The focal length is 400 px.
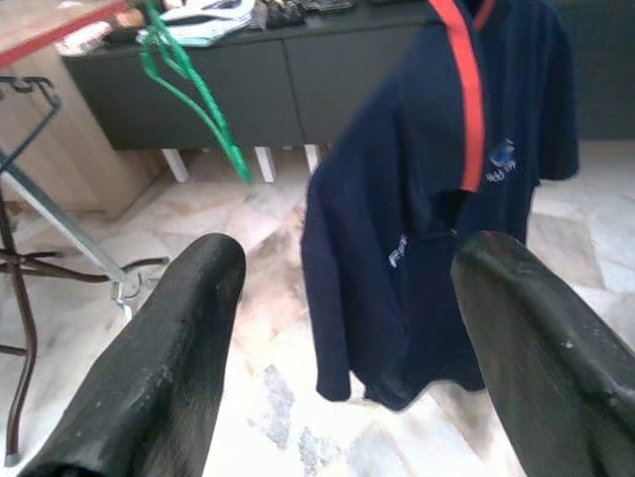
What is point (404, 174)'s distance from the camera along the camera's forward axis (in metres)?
0.34

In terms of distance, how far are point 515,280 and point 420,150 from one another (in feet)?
0.85

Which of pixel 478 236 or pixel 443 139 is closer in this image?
pixel 478 236

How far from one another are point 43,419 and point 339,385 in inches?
33.90

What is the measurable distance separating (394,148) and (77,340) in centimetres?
105.8

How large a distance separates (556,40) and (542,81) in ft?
0.13

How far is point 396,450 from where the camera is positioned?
2.483 feet

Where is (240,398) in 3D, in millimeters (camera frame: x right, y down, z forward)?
(-164, 344, 865)

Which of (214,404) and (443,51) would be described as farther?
(443,51)

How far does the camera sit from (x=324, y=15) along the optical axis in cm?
105.3

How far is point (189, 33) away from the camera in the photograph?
1093mm

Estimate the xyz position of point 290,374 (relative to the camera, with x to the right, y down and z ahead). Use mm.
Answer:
(-57, 299, 886)

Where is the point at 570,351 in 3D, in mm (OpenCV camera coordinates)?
(39, 17, 61)

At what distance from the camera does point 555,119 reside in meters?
0.47

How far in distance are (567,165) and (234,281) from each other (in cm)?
54.6

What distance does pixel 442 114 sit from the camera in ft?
0.98

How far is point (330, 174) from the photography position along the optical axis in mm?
289

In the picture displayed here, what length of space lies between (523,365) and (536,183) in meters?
0.53

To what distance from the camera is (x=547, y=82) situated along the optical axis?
0.44m

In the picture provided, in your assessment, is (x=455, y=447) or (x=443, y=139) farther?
(x=455, y=447)

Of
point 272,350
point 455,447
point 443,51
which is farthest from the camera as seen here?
point 272,350

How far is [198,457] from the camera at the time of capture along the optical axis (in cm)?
7.1

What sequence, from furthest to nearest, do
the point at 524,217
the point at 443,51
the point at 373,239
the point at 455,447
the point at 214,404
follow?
the point at 455,447 > the point at 524,217 > the point at 373,239 > the point at 443,51 > the point at 214,404
